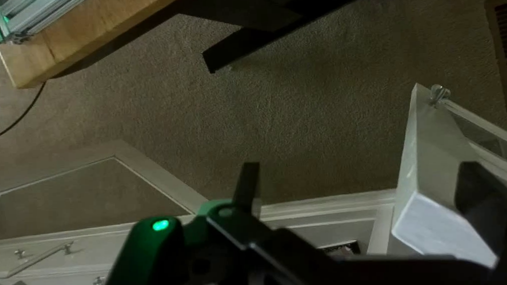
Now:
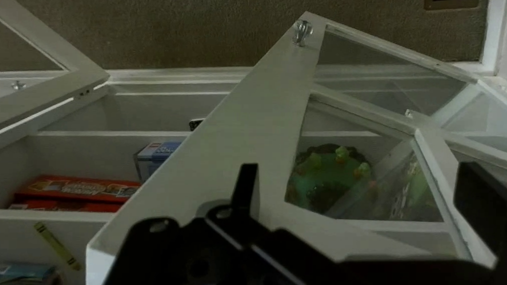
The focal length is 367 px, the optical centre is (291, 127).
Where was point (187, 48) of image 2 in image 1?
[292, 184]
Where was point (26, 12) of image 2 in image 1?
[169, 175]
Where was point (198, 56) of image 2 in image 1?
[302, 190]
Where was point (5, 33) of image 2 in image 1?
[152, 190]
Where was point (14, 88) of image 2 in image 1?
hidden
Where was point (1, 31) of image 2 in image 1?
[149, 189]
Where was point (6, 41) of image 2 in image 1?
[153, 196]
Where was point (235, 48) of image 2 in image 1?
[333, 179]
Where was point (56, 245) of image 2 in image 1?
out of view
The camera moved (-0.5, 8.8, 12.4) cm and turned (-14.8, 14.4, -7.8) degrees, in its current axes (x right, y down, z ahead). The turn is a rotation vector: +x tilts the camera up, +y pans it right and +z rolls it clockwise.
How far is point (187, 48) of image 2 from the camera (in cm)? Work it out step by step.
Match in image 1: (292, 184)
Lens distortion: small
Without the rotation = (292, 184) rotated by (14.8, -14.4, 7.8) degrees = (196, 82)
Disparity in y = 82 - 48 = 34 px
Pixels from centre = 82 - 127 = -45 px
Depth = (focal length * move down - pixels from centre * move ahead) / disparity = (367 * 8.8 - (-45) * 12.4) / 34 = (3229.6 - (-558)) / 34 = 3787.6 / 34 = 111.4 cm
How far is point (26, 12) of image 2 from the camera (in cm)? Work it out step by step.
Match in image 1: (169, 175)
Lens distortion: small
Without the rotation = (169, 175) rotated by (14.8, -14.4, 7.8) degrees = (54, 53)
Disparity in y = 53 - 12 = 41 px
Pixels from centre = 53 - 127 = -74 px
Depth = (focal length * move down - pixels from centre * move ahead) / disparity = (367 * 8.8 - (-74) * 12.4) / 41 = (3229.6 - (-917.6)) / 41 = 4147.2 / 41 = 101.2 cm
